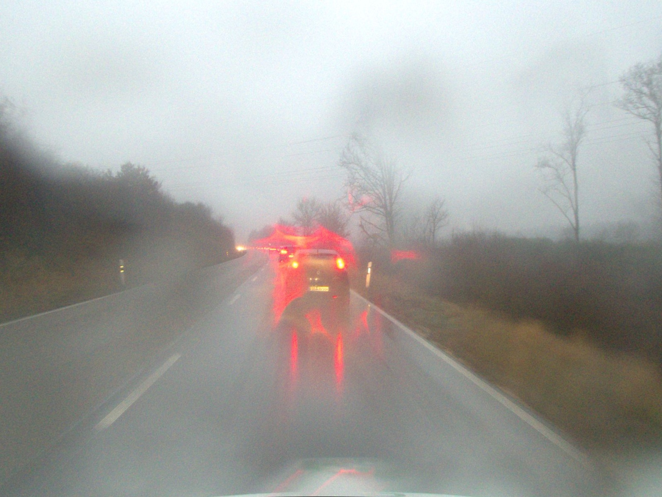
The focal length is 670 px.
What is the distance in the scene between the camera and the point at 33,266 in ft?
76.9

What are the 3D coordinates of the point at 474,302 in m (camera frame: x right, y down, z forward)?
(4.42, 1.59, 20.72)

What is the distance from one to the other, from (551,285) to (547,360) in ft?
28.9

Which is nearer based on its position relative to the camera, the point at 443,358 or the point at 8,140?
the point at 443,358

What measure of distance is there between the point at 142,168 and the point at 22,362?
156 feet

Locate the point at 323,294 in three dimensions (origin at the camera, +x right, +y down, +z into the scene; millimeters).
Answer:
(-170, 1054, 16118)

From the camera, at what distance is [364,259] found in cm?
2541

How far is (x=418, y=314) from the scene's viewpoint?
50.0 ft

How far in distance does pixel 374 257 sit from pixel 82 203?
56.5ft

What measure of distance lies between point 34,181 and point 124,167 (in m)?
29.0

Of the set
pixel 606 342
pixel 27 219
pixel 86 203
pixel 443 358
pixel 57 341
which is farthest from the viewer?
pixel 86 203

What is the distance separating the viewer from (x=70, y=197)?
3073 centimetres

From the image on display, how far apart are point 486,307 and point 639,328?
22.4ft

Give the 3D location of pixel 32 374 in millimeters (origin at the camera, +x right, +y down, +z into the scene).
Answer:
(-3532, 1415, 7835)

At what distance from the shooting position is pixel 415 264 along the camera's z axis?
35.8 meters

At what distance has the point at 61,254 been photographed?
2855 cm

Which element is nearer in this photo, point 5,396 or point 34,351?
point 5,396

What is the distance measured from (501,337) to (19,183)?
841 inches

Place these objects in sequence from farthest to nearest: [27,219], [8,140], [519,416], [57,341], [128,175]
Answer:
1. [128,175]
2. [27,219]
3. [8,140]
4. [57,341]
5. [519,416]

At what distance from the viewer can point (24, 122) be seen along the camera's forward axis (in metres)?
24.5

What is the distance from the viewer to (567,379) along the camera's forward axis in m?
7.68

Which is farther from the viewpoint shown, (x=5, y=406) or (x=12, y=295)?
(x=12, y=295)

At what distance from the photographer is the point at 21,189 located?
2554 cm
